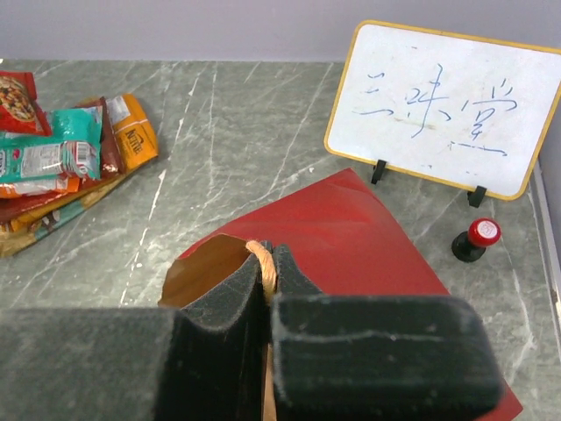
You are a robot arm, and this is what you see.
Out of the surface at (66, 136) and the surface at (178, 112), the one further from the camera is the surface at (178, 112).
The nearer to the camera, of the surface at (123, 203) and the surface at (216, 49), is the surface at (123, 203).
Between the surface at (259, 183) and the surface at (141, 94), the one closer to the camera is the surface at (259, 183).
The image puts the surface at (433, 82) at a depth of 20.0 in.
